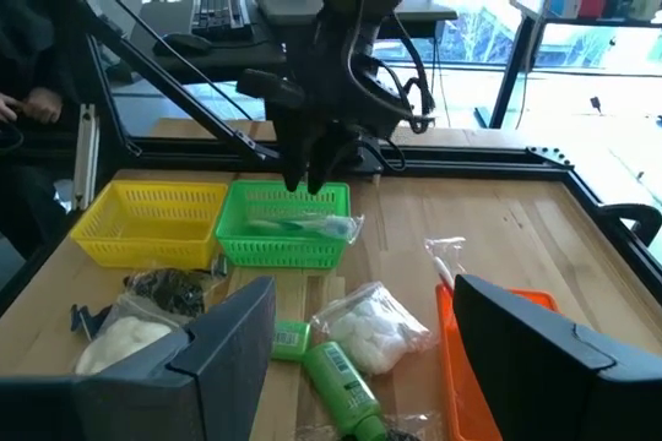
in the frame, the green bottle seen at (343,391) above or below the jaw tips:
Below.
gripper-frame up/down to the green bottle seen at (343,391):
194 millimeters down.
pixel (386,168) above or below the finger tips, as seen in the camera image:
Above.
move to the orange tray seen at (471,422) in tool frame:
106 millimeters to the right / 224 millimeters down / 158 millimeters forward.
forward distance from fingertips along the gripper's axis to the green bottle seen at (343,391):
162 millimeters.
